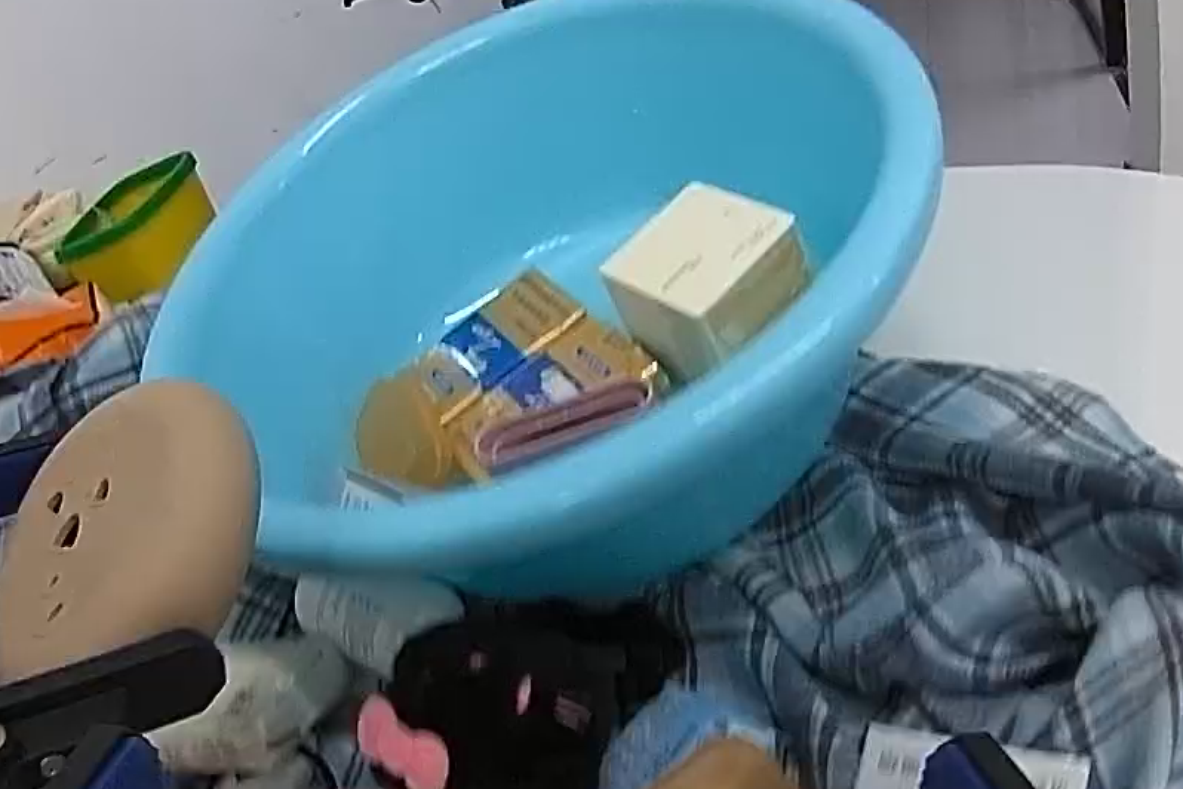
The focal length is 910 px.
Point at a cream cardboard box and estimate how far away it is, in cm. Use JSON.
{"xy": [704, 276], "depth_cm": 32.1}
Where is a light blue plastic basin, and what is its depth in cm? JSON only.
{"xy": [897, 254], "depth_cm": 21.3}
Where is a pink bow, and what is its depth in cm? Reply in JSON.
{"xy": [405, 749], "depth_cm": 23.6}
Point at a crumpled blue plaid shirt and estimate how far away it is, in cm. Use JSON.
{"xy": [1105, 610], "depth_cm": 21.1}
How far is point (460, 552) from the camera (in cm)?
21.7
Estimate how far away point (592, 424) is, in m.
0.30
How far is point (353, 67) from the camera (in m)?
1.34
